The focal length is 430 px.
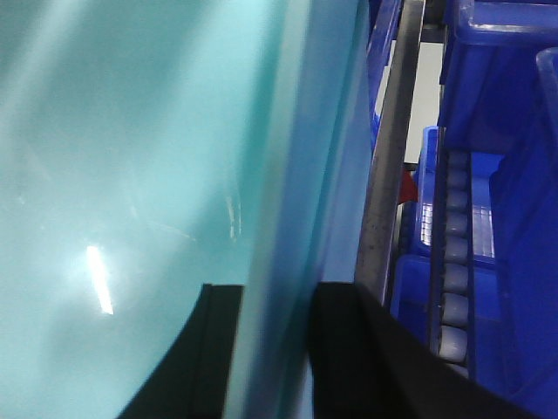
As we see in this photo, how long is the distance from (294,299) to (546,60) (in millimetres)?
394

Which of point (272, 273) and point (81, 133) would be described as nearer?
point (272, 273)

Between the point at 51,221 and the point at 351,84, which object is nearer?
the point at 351,84

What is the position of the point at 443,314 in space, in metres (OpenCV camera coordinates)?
(0.157, 0.114, 0.413)

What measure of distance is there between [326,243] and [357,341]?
4.3cm

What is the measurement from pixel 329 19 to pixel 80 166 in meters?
0.15

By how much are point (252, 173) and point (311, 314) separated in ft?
0.46

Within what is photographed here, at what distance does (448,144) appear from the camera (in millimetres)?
551

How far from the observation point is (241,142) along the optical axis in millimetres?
235

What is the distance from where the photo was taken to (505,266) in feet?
1.40

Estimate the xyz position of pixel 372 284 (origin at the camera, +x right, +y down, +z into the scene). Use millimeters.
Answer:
(87, 82, 401)

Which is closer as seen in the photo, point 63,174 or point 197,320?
point 197,320

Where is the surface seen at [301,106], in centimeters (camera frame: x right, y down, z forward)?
(0.5, -2.1, 10.3)

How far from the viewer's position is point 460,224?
474 mm

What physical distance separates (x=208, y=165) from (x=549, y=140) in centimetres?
28.5

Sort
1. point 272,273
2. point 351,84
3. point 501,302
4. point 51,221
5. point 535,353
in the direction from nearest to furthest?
1. point 272,273
2. point 351,84
3. point 51,221
4. point 535,353
5. point 501,302

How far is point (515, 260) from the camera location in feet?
1.34

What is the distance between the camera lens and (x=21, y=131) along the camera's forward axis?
21.6cm

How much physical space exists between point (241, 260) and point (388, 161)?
326mm

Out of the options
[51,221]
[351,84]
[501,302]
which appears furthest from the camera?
[501,302]

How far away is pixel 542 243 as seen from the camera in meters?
0.35

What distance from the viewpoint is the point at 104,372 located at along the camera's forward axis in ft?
0.70

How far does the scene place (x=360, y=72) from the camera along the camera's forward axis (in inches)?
7.01
